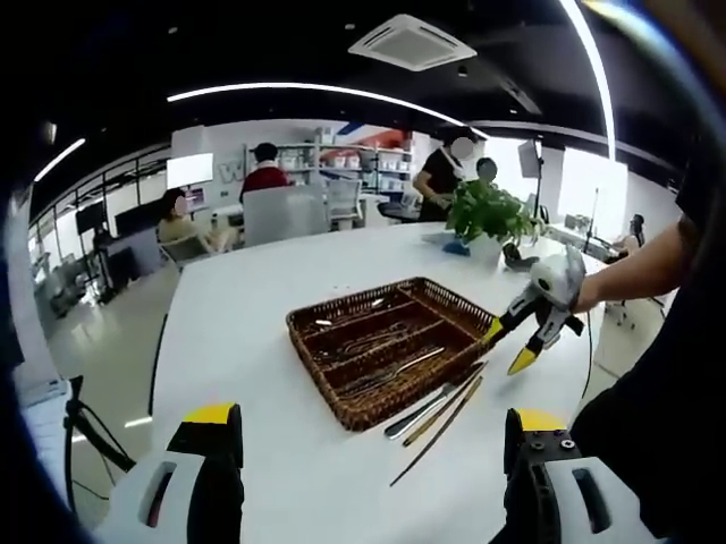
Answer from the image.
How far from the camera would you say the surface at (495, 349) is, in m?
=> 0.427 meters
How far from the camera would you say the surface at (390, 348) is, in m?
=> 0.373 meters
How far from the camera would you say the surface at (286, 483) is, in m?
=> 0.195 meters
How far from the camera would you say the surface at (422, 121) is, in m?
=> 5.055 meters
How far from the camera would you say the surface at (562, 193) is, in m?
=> 3.371 meters
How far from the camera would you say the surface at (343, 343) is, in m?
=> 0.422 meters
